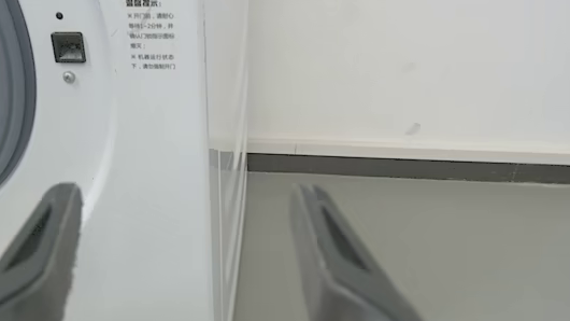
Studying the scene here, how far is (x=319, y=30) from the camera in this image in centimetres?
95.4

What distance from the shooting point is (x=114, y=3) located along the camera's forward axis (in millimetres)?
316

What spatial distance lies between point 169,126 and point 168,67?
0.145 feet

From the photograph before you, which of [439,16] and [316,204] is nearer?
[316,204]

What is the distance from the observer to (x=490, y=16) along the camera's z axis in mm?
943

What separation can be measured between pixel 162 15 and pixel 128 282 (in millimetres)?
242

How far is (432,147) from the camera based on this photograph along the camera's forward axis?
1.059 m

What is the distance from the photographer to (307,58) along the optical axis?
0.981 metres

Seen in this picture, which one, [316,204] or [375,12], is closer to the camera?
[316,204]

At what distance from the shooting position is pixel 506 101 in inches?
40.16

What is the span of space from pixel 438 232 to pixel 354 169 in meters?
0.203

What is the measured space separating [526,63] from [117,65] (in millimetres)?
827

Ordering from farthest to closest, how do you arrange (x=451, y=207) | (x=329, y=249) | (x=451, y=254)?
(x=451, y=207) → (x=451, y=254) → (x=329, y=249)

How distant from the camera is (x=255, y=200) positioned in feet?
3.339

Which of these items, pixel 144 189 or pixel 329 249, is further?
pixel 144 189

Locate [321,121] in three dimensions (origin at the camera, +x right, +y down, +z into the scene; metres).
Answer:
(0.063, -0.075, 1.042)

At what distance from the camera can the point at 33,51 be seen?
35.5 cm

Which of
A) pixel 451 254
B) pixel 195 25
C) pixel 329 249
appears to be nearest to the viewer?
pixel 329 249

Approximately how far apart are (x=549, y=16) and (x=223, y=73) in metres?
0.706

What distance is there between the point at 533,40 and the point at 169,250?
0.781 m

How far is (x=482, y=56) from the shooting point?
97.6 cm

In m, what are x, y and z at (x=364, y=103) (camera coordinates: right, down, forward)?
(0.138, -0.104, 1.023)

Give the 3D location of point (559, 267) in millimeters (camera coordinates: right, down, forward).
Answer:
(419, 167, 913)
